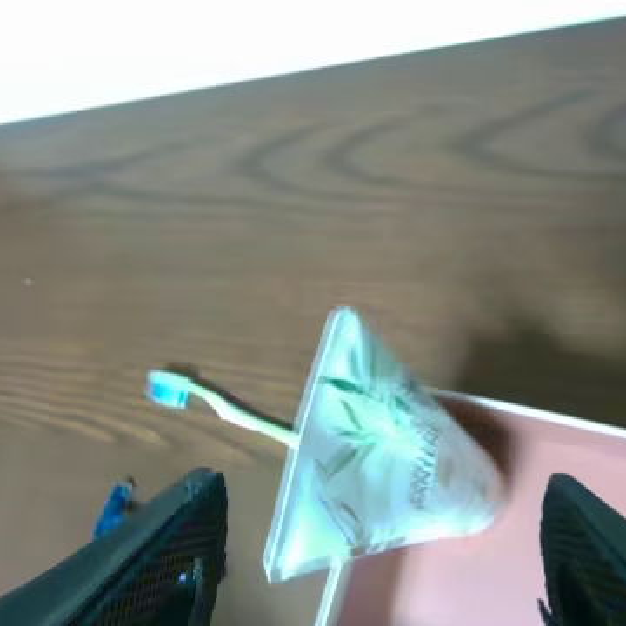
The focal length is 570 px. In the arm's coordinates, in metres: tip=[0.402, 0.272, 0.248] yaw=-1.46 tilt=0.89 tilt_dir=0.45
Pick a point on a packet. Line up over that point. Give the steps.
Packet: at (392, 479)
Spot straight below the gripper: (552, 536)
Gap right in the image ≈ -0.028 m
Gap up in the image ≈ 0.015 m
Image right, in the arm's axes = (cos(yaw), sin(yaw)) = (cos(-1.46), sin(-1.46)) = (0.111, -0.994)
Image up, in the arm's axes = (-sin(yaw), cos(yaw)) = (0.994, 0.111)
Move = gap right × image right + gap up × image up = -0.028 × (0.111, -0.994) + 0.015 × (0.994, 0.111) = (0.012, 0.029) m
New position = tip + move = (0.402, 0.272) + (0.012, 0.029) = (0.414, 0.301) m
Distance to move = √(0.012² + 0.029²) = 0.031 m
Lined up before the move (within 0.02 m)? 0.031 ≥ 0.02, so no
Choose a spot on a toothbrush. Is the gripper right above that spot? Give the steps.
Toothbrush: at (171, 385)
Spot straight below the gripper: (552, 536)
Gap right in the image ≈ -0.266 m
Gap up in the image ≈ 0.107 m
Image right, in the arm's axes = (cos(yaw), sin(yaw)) = (cos(-1.46), sin(-1.46)) = (0.111, -0.994)
Image up, in the arm's axes = (-sin(yaw), cos(yaw)) = (0.994, 0.111)
Move = gap right × image right + gap up × image up = -0.266 × (0.111, -0.994) + 0.107 × (0.994, 0.111) = (0.077, 0.276) m
New position = tip + move = (0.402, 0.272) + (0.077, 0.276) = (0.479, 0.548) m
Distance to move = √(0.077² + 0.276²) = 0.287 m
Lined up (within 0.02 m)? 0.287 ≥ 0.02, so no
